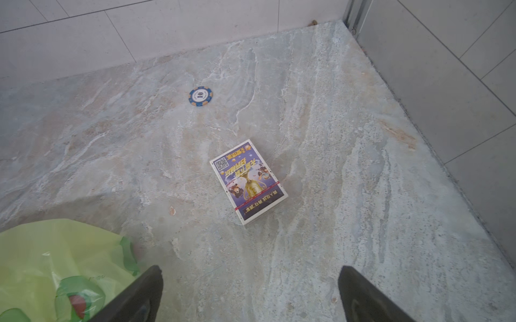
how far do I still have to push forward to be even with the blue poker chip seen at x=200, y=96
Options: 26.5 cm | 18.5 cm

26.5 cm

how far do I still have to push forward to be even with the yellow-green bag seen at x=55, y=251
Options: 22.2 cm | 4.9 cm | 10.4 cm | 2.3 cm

4.9 cm

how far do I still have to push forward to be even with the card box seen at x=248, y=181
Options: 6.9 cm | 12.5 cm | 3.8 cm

12.5 cm

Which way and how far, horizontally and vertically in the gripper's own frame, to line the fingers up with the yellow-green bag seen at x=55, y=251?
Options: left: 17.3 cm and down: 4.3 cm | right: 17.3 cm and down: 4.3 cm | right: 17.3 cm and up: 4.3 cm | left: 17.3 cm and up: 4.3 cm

left: 17.3 cm and down: 4.3 cm

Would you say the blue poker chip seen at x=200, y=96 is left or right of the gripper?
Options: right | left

left

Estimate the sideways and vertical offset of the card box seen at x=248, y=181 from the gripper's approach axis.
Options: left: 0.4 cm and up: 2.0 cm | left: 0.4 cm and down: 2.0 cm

left: 0.4 cm and down: 2.0 cm

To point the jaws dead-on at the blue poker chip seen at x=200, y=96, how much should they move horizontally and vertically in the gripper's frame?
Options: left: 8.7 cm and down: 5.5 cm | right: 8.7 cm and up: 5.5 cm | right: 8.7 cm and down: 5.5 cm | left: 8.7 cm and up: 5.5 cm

left: 8.7 cm and up: 5.5 cm

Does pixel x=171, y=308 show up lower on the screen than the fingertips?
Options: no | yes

yes

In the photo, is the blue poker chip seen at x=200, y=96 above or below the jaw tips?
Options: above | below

above

